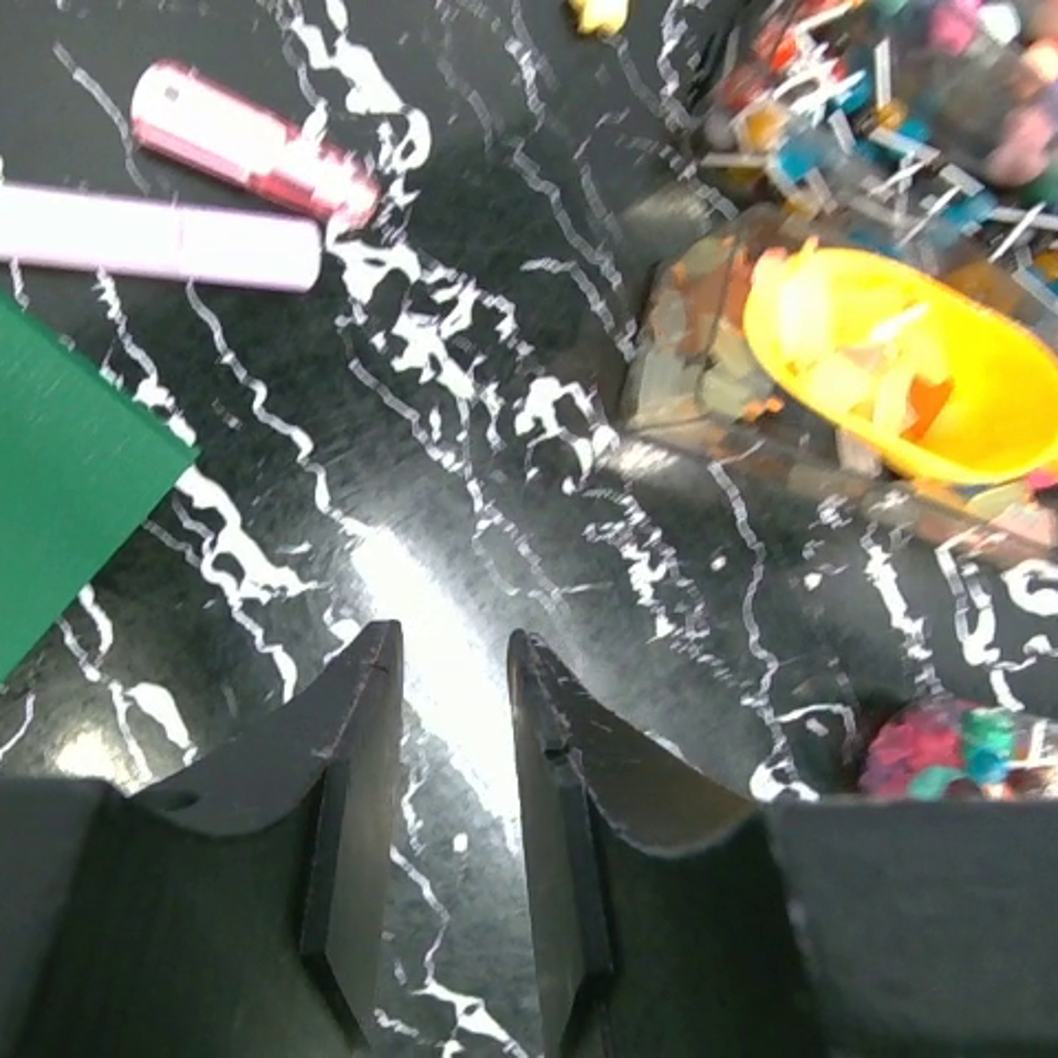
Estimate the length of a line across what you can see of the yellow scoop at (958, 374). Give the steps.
Real size ≈ 6.1 cm
Edge pixels: (906, 472), (993, 311)
Size in the image = √((993 - 906)² + (472 - 311)²) = 183 px
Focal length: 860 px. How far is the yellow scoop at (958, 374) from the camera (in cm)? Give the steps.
Distance from the camera = focal length · real size / size in the image = 860 · 6.1 / 183 = 28.7 cm
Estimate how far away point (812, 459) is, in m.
0.350
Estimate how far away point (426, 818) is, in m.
0.325
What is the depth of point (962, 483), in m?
0.294
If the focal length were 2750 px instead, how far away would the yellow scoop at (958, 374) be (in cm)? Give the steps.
Distance from the camera = focal length · real size / size in the image = 2750 · 6.1 / 183 = 91.7 cm
